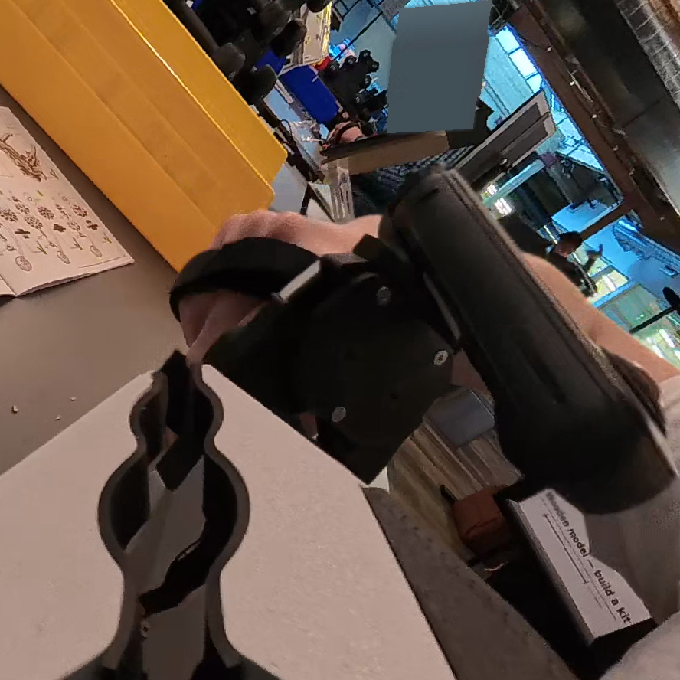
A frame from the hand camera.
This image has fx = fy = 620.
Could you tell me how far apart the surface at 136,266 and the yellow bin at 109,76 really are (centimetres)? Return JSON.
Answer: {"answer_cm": 13.2}
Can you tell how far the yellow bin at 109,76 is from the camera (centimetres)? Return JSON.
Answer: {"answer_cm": 44.1}
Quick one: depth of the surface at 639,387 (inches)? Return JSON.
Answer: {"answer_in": 6.7}
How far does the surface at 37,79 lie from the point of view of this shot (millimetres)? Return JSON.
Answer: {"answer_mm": 441}
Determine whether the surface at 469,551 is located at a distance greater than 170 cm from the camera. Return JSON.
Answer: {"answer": true}
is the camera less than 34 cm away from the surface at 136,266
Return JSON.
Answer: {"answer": false}
